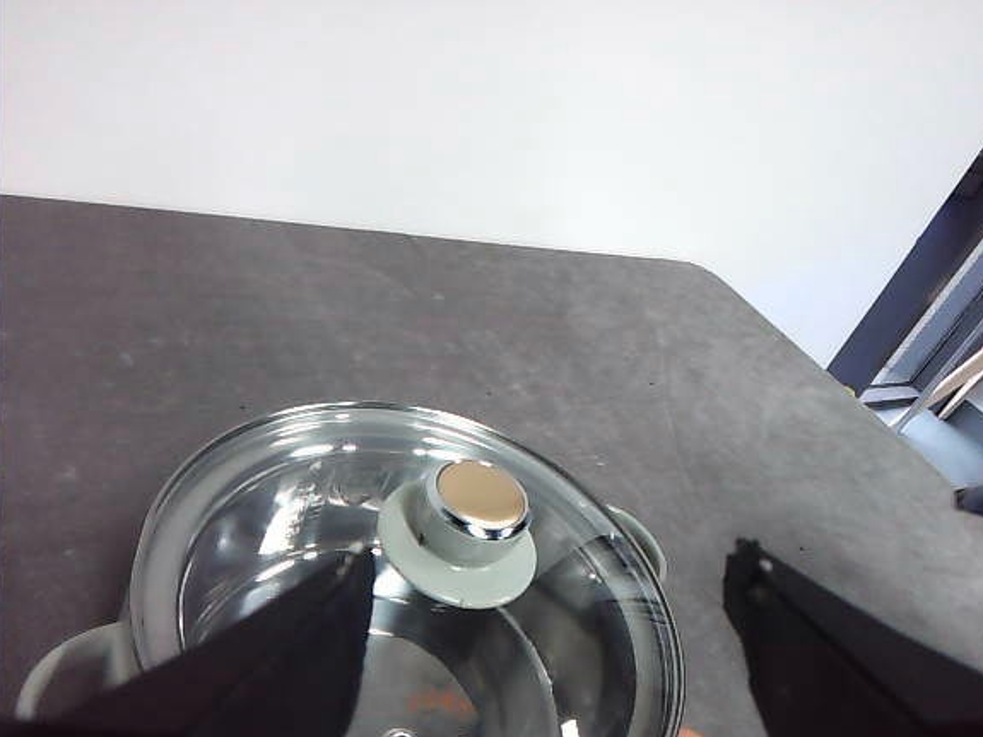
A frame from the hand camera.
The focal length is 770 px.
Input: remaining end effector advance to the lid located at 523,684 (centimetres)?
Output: Still 21.0 centimetres.
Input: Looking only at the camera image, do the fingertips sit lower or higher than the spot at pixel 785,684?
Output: In the camera image, the fingertips appear higher than the spot at pixel 785,684.
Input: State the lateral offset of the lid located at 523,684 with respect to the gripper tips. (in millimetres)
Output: 15 millimetres left, approximately.
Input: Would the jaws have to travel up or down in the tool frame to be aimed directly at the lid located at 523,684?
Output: Shift down.
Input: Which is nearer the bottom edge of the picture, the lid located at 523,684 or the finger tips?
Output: The lid located at 523,684 is closer to the bottom edge than the finger tips.
